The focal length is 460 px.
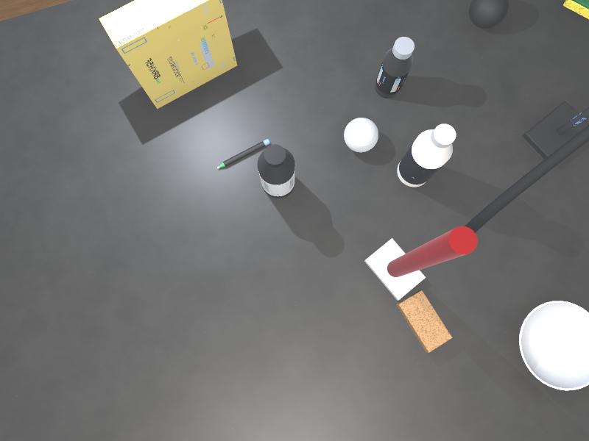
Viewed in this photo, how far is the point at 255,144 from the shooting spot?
2.572 ft

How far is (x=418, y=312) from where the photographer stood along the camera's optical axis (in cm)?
70.9

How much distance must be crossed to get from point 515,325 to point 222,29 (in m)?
0.650

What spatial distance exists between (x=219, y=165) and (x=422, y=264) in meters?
0.383

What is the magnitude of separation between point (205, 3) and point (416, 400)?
658 mm

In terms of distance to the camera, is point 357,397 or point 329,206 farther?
point 329,206

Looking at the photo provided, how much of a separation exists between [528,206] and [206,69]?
58.6cm

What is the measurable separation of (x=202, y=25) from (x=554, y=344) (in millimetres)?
723

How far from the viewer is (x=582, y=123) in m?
0.775

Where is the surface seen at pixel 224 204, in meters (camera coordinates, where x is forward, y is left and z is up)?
(0.763, 0.116, 0.026)

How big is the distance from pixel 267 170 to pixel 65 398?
46.9 cm

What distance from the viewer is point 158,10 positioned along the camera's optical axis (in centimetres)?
62.3

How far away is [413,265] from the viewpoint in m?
0.582

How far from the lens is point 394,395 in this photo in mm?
704

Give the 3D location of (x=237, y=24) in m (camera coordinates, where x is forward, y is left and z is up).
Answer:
(0.828, 0.103, 0.355)

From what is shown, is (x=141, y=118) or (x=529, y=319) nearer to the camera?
(x=529, y=319)

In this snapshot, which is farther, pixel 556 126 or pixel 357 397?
pixel 556 126

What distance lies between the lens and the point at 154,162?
30.62 inches

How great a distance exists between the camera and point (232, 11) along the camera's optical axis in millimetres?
834

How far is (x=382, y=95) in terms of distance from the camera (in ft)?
2.611

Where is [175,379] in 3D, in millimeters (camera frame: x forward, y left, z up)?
(709, 184, -247)
